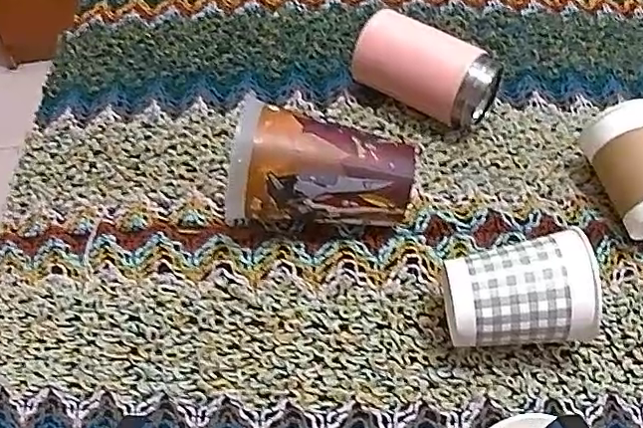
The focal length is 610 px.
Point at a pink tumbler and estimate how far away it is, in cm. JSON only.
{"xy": [425, 79], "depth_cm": 42.8}
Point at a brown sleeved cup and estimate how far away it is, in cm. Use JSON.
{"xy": [634, 166], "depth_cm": 38.3}
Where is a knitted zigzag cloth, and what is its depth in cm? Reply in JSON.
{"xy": [244, 335], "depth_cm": 38.7}
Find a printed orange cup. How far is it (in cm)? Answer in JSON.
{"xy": [320, 178], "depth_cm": 37.1}
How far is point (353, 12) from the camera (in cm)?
53.2
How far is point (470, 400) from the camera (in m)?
0.37
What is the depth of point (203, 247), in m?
0.42
